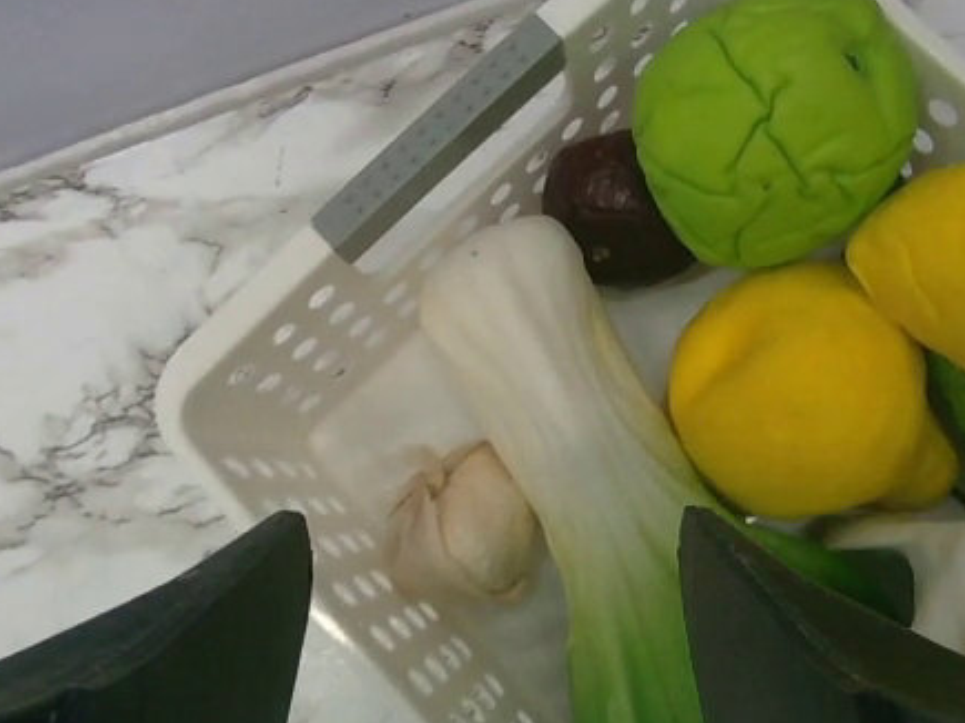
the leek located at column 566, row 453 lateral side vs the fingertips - right
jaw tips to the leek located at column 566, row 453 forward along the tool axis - 64 mm
